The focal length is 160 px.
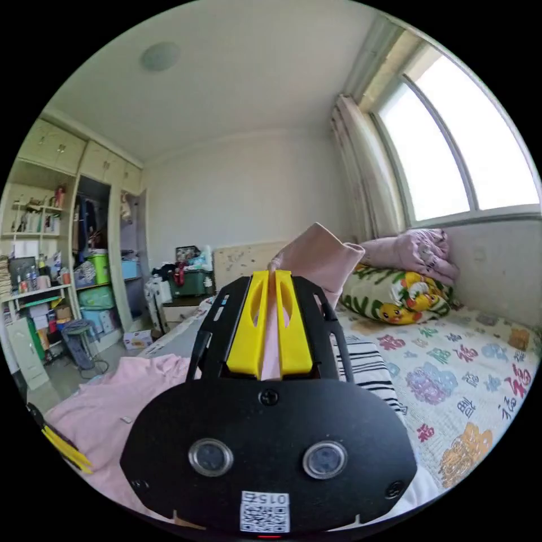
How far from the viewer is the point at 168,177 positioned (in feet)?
7.584

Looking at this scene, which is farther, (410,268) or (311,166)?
(311,166)

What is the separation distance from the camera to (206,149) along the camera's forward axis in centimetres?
228.4

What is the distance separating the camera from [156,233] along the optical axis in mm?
2394

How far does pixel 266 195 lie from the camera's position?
2.397m

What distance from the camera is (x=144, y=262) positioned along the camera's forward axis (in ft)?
7.844

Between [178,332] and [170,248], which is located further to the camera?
[170,248]

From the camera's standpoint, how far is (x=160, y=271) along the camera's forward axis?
2.025m

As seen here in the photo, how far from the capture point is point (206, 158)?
2.304 m

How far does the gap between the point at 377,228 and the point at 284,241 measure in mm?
1319

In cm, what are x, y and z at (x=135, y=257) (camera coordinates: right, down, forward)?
(-269.1, -35.7, 241.5)

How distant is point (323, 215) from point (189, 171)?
2505 millimetres

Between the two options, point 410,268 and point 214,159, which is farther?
point 214,159

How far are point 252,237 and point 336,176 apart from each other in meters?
1.825

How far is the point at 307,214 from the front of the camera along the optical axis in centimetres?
243.3

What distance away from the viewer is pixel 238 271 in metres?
2.383

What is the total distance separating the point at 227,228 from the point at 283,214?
92.3cm

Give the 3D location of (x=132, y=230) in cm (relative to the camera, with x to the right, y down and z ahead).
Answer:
(-280.4, -90.3, 238.5)

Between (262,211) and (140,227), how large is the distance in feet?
7.651

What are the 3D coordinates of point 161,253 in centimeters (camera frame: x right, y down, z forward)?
(-199.9, -40.9, 243.8)

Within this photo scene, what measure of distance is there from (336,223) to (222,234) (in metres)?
1.851
